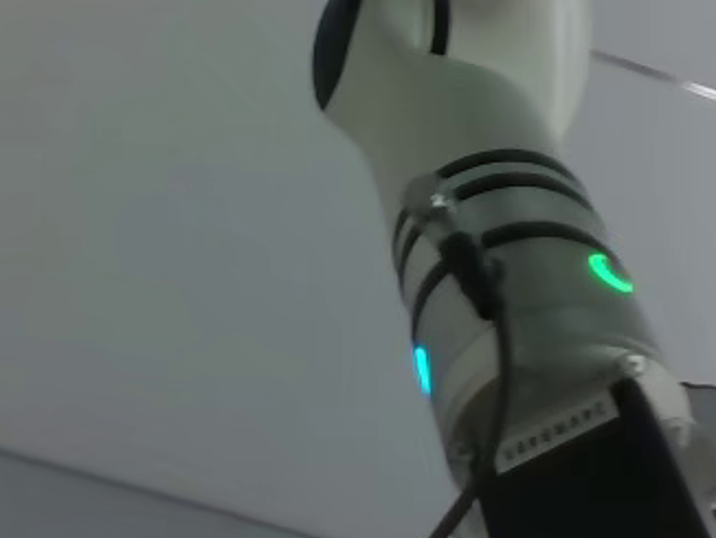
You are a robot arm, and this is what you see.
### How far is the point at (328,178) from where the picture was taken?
Approx. 30.6 inches.

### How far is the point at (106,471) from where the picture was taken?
Approx. 33.3 inches.

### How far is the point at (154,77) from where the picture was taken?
Approx. 29.4 inches.

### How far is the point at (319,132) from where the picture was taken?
Approx. 30.1 inches.

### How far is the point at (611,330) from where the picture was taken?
Approx. 12.6 inches.

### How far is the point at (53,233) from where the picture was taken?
Approx. 30.8 inches.

